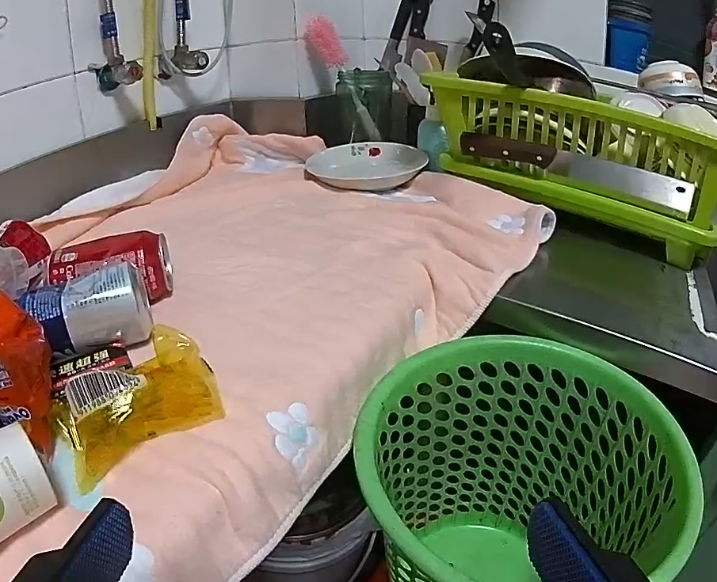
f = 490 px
Prompt: distance camera pixel (67, 9)
Response: 52.9 cm

Prompt: distance camera pixel (469, 207)
Response: 58.5 cm

Prompt: farther from camera: pixel (97, 274) than pixel (493, 473)?
Response: no

Prompt: Estimate the distance between the camera and pixel (286, 210).
Response: 60.8 cm

Prompt: Camera-to-pixel (493, 244) range?
Response: 50.6 cm

Prompt: Estimate the distance that separates pixel (469, 207) and pixel (286, 210).
Response: 22.7 cm

Prompt: How much distance separates the camera from pixel (627, 131)?
Response: 50.4 cm

